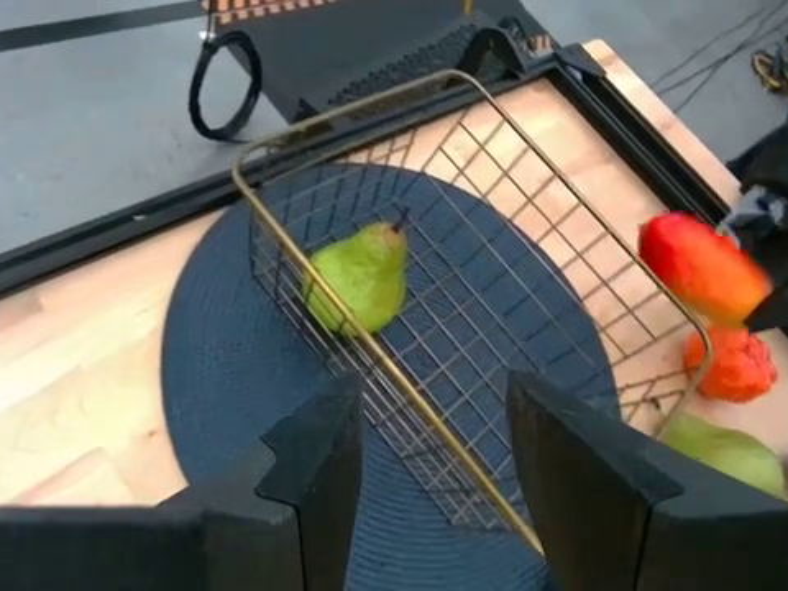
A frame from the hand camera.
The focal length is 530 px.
Q: How far from the tips of my gripper is the green pear at pixel x=355, y=281?
A: roughly 24.8 cm
